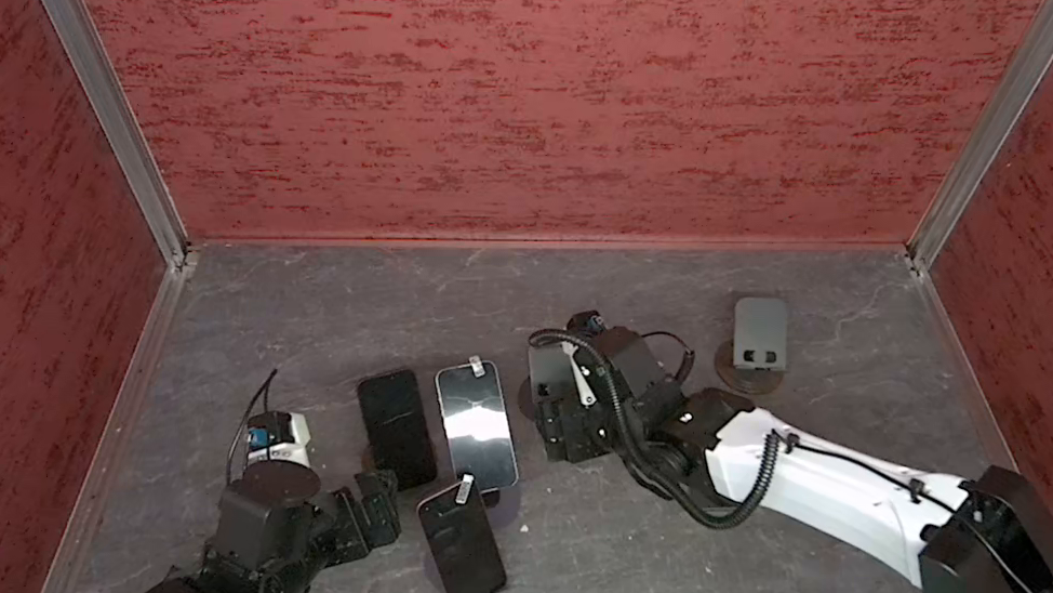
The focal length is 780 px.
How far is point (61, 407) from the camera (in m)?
0.977
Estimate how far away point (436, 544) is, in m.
0.815
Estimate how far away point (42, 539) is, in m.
0.934
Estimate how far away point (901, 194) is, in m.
1.196
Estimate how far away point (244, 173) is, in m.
1.163
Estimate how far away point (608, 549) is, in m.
0.926
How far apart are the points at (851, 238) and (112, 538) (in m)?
1.145
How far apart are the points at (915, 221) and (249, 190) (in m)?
1.039
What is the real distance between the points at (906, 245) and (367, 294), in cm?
86.5
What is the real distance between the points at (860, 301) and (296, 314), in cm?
84.0
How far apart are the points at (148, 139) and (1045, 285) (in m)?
1.221
